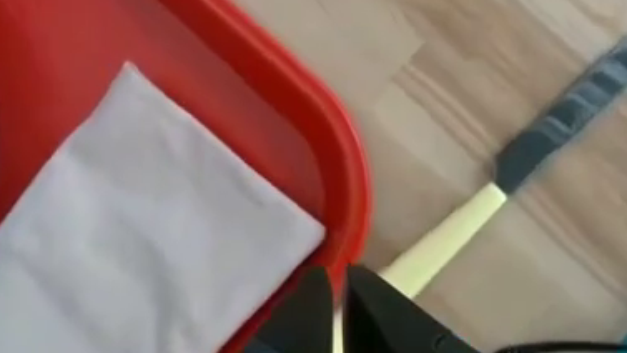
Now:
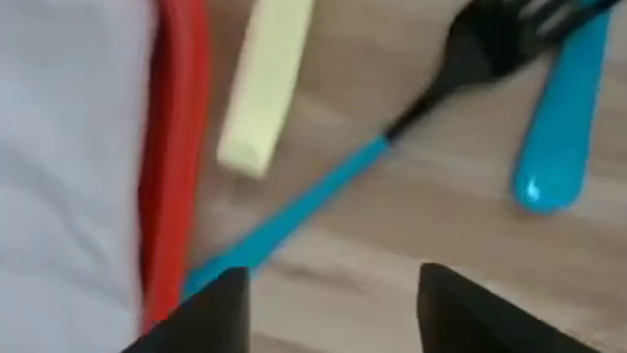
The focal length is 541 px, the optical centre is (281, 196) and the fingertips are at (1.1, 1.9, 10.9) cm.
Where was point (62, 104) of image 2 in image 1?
[222, 254]
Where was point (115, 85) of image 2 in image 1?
[268, 266]
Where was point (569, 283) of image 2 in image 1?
out of view
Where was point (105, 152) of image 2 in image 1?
[230, 300]
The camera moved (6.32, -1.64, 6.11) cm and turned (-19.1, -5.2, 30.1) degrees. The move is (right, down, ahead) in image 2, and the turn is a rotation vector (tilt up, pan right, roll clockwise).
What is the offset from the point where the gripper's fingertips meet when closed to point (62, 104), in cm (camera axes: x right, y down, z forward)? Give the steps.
In image 1: (222, 254)
Lens distortion: small
Without the rotation = (222, 254) rotated by (19.1, 5.2, -30.1) degrees = (259, 89)
Shift in x = 259 − 62 = 197 px
Pixels from centre = 259 − 281 = -22 px
Depth = (focal length × move right − pixels from centre × move ahead) / shift = (541 × 6.32 − (-22) × 6.11) / 197 = (3419.12 − (-134.42)) / 197 = 3553.54 / 197 = 18.0 cm
Right of the camera = (x − centre x) × depth / focal length = (62 − 281) × 18.0 / 541 = -7.3 cm
Down from the camera = (y − centre y) × depth / focal length = (104 − 196) × 18.0 / 541 = -3.1 cm
Offset = (right, down, depth) − fingertips = (-7.3, -3.1, 18.0) − (1.1, 1.9, 10.9) = (-8.4, -5.0, 7.1) cm
Would the fingertips close on that exact spot? no
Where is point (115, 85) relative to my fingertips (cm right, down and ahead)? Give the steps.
In image 1: (268, 266)
Lens distortion: small
Without the rotation = (268, 266) rotated by (19.1, 5.2, -30.1) degrees = (306, 76)
Shift in x = 306 − 115 = 191 px
Pixels from centre = 306 − 281 = 25 px
Depth = (focal length × move right − pixels from centre × move ahead) / shift = (541 × 6.32 − 25 × 6.11) / 191 = (3419.12 − 152.75) / 191 = 3266.37 / 191 = 17.1 cm
Right of the camera = (x − centre x) × depth / focal length = (115 − 281) × 17.1 / 541 = -5.2 cm
Down from the camera = (y − centre y) × depth / focal length = (85 − 196) × 17.1 / 541 = -3.5 cm
Offset = (right, down, depth) − fingertips = (-5.2, -3.5, 17.1) − (1.1, 1.9, 10.9) = (-6.3, -5.4, 6.2) cm
Would the fingertips close on that exact spot? no
